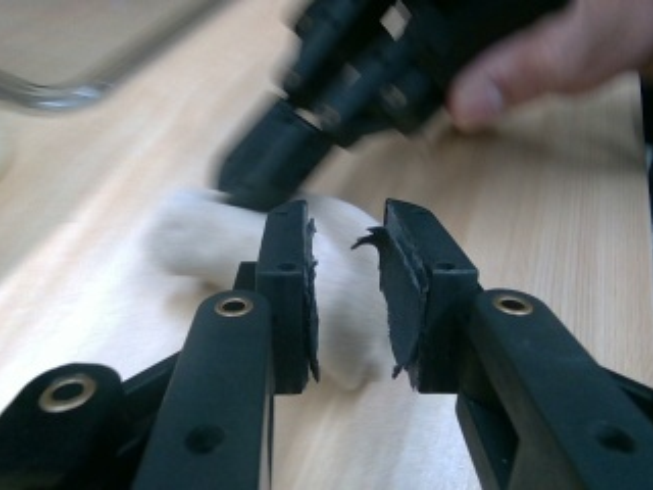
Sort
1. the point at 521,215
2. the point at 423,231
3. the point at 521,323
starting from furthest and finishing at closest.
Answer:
the point at 521,215, the point at 423,231, the point at 521,323

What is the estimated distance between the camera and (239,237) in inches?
5.91

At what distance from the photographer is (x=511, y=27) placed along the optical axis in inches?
5.05

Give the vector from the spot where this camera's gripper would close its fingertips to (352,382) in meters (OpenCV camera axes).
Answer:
(0.002, 0.043, 0.035)

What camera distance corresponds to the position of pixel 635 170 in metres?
0.25

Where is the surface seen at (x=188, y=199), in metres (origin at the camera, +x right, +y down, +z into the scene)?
(-0.050, -0.017, 0.158)

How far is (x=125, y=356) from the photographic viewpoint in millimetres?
147

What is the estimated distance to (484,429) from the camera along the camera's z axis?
0.215ft

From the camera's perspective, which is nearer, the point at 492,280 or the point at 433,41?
the point at 433,41

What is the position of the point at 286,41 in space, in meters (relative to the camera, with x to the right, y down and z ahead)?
(-0.026, -0.131, 0.285)

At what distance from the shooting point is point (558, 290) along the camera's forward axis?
0.616 ft

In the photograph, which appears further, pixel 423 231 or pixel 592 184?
pixel 592 184

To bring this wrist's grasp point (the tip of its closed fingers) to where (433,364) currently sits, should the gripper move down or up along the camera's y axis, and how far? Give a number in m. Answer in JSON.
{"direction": "down", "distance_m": 0.018}

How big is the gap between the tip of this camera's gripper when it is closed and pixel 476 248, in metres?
0.10

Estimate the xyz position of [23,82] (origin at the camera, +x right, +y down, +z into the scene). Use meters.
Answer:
(-0.154, -0.083, 0.220)

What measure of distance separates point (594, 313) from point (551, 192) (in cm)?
6.9

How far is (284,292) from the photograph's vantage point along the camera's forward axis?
0.229ft

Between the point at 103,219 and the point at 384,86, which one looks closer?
the point at 384,86

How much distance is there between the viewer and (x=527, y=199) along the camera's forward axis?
22.0 cm

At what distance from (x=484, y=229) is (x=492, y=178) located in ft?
0.12

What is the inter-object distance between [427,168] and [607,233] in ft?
0.29

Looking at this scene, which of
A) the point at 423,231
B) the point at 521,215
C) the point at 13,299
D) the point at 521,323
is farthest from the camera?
the point at 521,215

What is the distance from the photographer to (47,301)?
15.5 centimetres

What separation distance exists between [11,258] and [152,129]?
88 mm

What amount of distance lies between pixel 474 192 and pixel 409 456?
0.13 m

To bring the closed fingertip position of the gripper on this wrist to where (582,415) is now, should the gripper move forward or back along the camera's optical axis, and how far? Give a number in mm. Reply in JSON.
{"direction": "back", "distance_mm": 64}

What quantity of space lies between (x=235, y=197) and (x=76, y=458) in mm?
119
